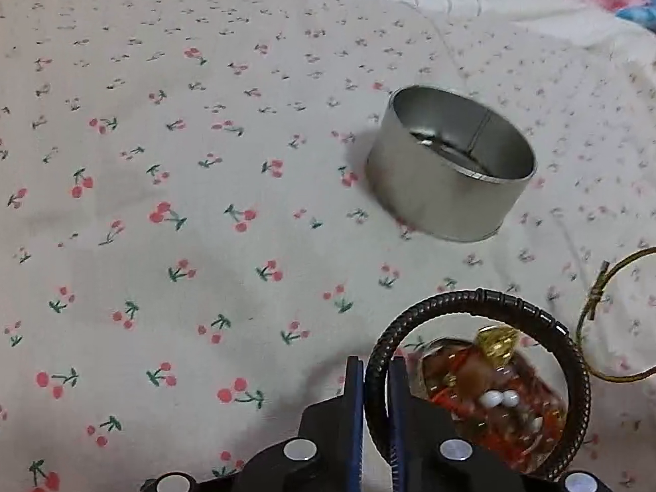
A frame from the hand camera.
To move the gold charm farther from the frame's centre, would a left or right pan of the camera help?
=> left
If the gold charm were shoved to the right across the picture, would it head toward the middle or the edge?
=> the edge
